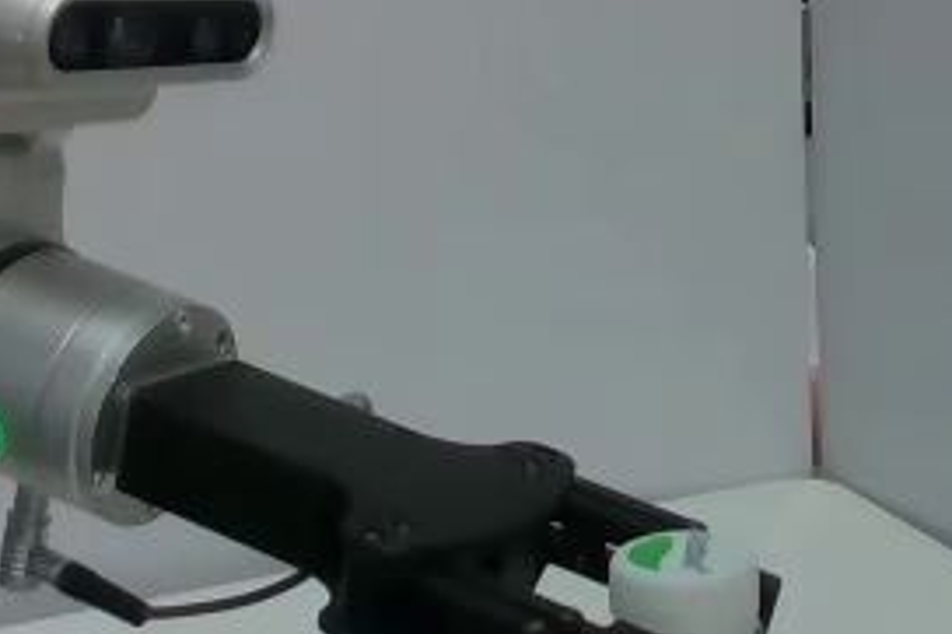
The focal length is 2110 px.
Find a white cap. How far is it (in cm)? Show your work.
Pixel: (687, 586)
Edge pixels: (610, 591), (757, 591)
Apparent span = 757 - 610 = 147 px
True span ~ 3.1 cm
Depth = focal length * true span / apparent span = 2110 * 3.1 / 147 = 44.5 cm
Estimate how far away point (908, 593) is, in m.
0.894
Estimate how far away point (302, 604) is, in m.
0.910
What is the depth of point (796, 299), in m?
1.017
